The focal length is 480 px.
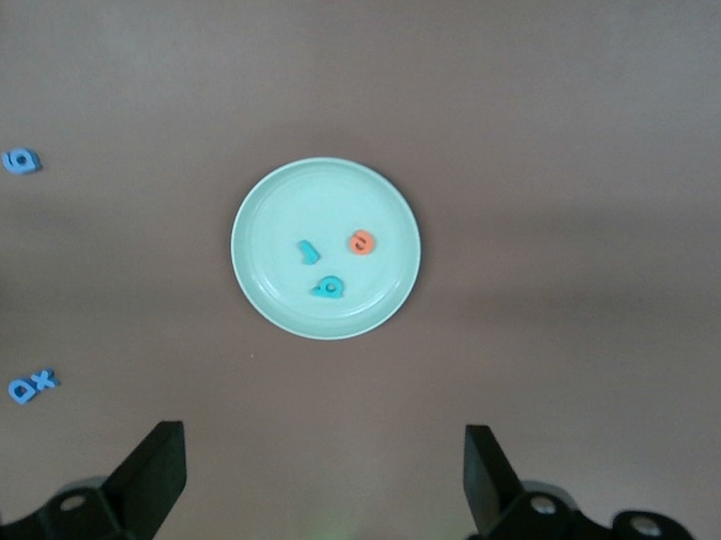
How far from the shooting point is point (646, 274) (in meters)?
0.519

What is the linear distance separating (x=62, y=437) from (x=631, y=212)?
0.746m

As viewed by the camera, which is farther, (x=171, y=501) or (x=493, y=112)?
(x=493, y=112)

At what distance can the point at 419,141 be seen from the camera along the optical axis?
486 millimetres

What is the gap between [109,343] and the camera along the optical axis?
57.5cm

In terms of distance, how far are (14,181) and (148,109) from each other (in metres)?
0.177

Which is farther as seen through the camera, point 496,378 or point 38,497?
point 38,497

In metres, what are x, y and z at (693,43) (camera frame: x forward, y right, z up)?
(0.447, 0.318, 0.217)

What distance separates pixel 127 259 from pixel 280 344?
20.0 centimetres

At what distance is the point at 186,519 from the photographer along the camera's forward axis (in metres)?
0.656

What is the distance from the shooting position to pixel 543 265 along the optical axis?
521 mm

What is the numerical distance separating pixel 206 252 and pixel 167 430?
0.414m

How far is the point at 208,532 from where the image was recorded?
2.170ft

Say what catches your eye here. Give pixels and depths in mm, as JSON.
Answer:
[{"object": "green plate", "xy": [382, 298], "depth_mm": 528}]

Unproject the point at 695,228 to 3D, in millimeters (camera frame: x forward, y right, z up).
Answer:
(501, 357, 44)

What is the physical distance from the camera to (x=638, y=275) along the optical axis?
0.520 metres

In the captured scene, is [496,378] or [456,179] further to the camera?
[496,378]

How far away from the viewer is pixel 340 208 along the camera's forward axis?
1.655ft
